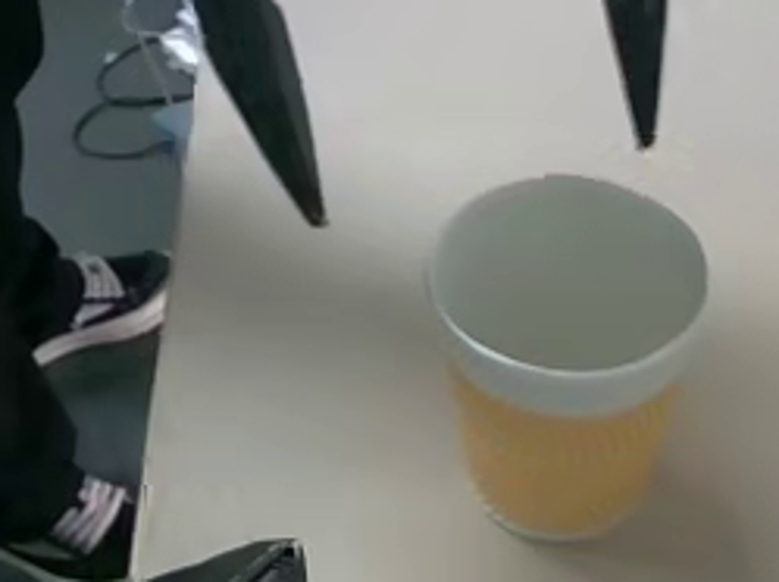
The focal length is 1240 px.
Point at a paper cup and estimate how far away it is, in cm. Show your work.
Position in the image: (567, 280)
Edge pixels: (495, 516), (599, 182)
Size in the image = sqrt((599 - 495)^2 + (516 - 182)^2) = 350 px
Real size ≈ 9.9 cm
Depth = focal length * real size / size in the image = 1240 * 9.9 / 350 = 35.1 cm
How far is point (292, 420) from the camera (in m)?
0.392
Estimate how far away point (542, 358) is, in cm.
34.6
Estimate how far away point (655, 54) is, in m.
0.275
